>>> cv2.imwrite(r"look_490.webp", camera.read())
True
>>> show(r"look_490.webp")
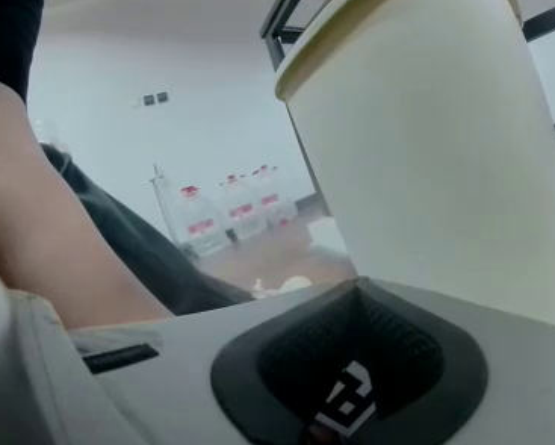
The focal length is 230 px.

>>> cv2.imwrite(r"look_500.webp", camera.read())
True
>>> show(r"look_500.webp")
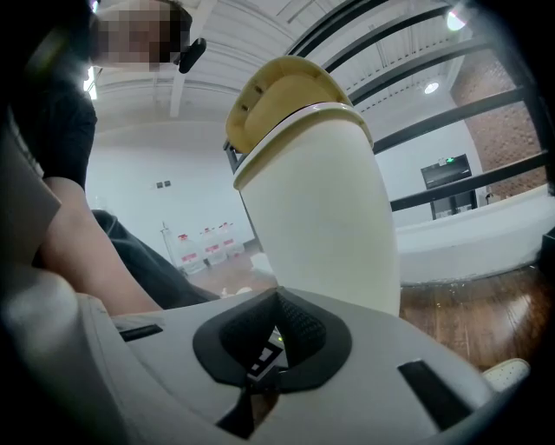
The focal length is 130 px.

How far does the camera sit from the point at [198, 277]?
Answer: 1411 mm
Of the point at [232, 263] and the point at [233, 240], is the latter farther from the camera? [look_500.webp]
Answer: yes
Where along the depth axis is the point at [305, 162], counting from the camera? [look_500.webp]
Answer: 128 mm
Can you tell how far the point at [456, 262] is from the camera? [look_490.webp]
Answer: 114 mm
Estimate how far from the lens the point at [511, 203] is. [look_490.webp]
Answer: 87 mm
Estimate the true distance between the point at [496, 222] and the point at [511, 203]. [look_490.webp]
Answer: 16 mm
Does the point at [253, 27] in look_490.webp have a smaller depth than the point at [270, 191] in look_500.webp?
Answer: no
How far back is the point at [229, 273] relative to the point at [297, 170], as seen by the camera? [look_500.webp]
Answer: 1064 mm
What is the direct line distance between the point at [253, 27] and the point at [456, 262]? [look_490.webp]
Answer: 3261 mm
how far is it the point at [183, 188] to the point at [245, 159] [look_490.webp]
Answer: 660 mm
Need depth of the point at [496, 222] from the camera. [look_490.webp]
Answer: 91 mm
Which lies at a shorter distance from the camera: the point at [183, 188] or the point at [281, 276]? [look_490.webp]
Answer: the point at [281, 276]
